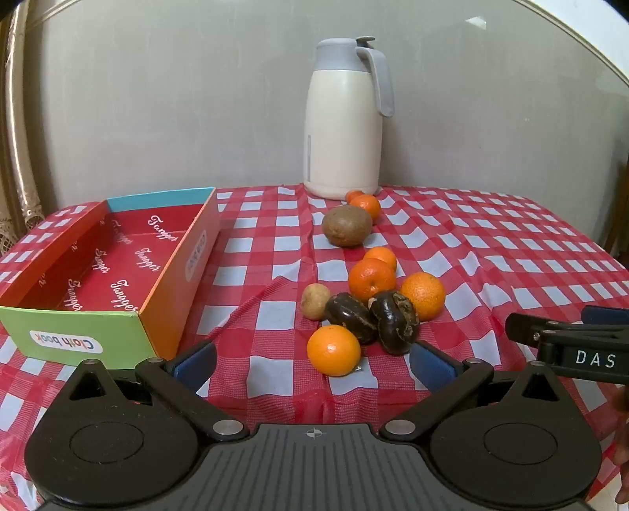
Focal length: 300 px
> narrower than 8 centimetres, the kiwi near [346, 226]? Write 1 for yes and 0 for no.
1
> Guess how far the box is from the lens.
roughly 26.4 centimetres
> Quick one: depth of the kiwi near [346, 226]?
roughly 31.3 centimetres
